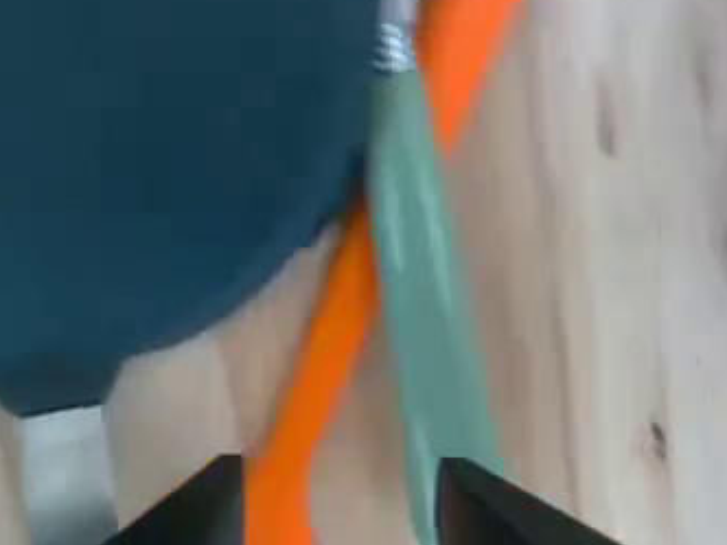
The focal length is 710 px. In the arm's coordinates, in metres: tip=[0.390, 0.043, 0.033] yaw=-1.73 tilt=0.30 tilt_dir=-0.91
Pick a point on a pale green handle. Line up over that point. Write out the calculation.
Pale green handle: at (447, 423)
Spot straight below the gripper: (287, 425)
Error right in the image ≈ 0.029 m
Error up in the image ≈ 0.002 m
Image right, in the arm's axes = (cos(yaw), sin(yaw)) = (cos(-1.73), sin(-1.73)) = (-0.159, -0.987)
Image up, in the arm's axes = (-sin(yaw), cos(yaw)) = (0.987, -0.159)
Move = error right × image right + error up × image up = 0.029 × (-0.159, -0.987) + 0.002 × (0.987, -0.159) = (-0.003, -0.029) m
Target = tip + move = (0.390, 0.043) + (-0.003, -0.029) = (0.387, 0.014) m
Length of the move = √((-0.003)² + (-0.029)²) = 0.029 m
Already lined up (within 0.02 m)? 0.029 ≥ 0.02, so no
